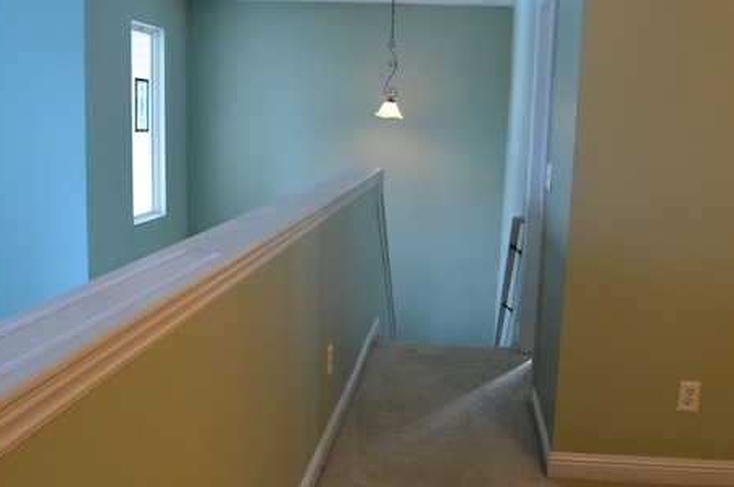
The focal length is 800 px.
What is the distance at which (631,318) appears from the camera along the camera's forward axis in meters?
2.71

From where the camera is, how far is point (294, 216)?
7.62ft

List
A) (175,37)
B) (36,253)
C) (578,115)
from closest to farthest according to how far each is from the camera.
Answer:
(578,115) < (36,253) < (175,37)

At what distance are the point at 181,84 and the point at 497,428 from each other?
4435 millimetres

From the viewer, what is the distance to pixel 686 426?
2.76 metres

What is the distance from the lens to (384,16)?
6581 millimetres

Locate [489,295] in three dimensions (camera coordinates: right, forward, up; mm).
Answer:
(1045, 6790, -446)

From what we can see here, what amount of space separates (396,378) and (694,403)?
1.50 meters

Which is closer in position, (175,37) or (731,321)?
(731,321)

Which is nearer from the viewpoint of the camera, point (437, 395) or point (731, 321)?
point (731, 321)

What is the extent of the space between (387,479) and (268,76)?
4594 mm

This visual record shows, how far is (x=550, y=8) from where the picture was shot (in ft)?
12.0

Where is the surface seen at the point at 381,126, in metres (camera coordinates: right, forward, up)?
(0.12, 6.73, 0.98)

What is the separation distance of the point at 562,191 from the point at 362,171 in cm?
178

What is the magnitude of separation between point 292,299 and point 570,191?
104 centimetres

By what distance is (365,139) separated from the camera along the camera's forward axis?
6.76 metres

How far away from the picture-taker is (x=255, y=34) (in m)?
6.65

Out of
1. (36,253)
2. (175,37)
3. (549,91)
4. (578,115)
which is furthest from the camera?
(175,37)

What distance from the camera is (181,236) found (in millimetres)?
6700

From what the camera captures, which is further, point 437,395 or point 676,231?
point 437,395

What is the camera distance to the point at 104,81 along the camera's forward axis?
16.4ft

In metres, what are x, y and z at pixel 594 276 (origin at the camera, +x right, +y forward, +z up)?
(0.77, 2.70, -0.11)

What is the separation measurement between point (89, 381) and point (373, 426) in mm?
2314
